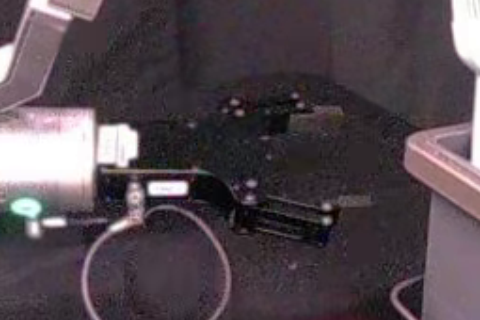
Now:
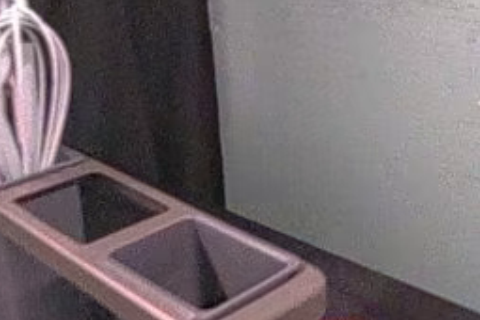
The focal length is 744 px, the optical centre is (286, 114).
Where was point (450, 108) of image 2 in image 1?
out of view
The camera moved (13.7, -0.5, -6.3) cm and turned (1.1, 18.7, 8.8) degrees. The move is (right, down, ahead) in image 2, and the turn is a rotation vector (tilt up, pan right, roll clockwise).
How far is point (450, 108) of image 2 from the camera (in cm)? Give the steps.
Same point in image 1: out of view, so can't triangulate
Depth: about 83.4 cm
